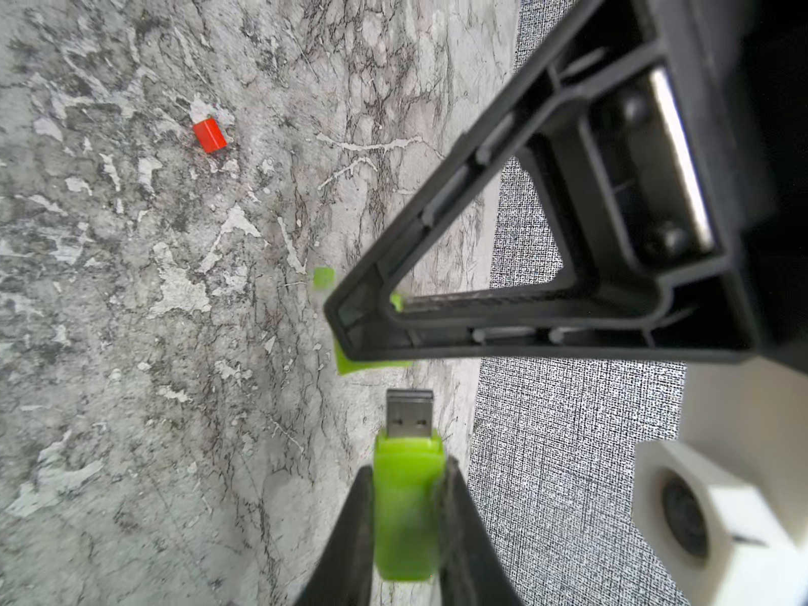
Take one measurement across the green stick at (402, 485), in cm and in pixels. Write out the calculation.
Actual size ≈ 1.6 cm
Edge pixels: (373, 483), (437, 488)
Apparent size = √((437 − 373)² + (488 − 483)²) = 64 px
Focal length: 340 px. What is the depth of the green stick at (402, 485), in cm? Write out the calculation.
Depth = focal length × actual size ÷ apparent size = 340 × 1.6 ÷ 64 = 8.5 cm
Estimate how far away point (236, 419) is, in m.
0.26
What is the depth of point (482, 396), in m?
0.64
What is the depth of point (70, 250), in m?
0.18
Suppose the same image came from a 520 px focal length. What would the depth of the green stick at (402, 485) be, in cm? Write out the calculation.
Depth = focal length × actual size ÷ apparent size = 520 × 1.6 ÷ 64 = 13.0 cm
